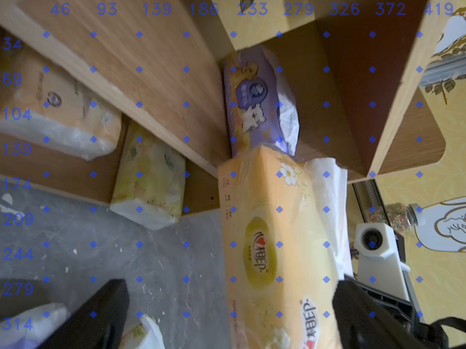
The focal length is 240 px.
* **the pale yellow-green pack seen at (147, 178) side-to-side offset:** left 4 inches
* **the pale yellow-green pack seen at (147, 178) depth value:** 11 inches
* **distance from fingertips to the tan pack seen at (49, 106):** 8 inches
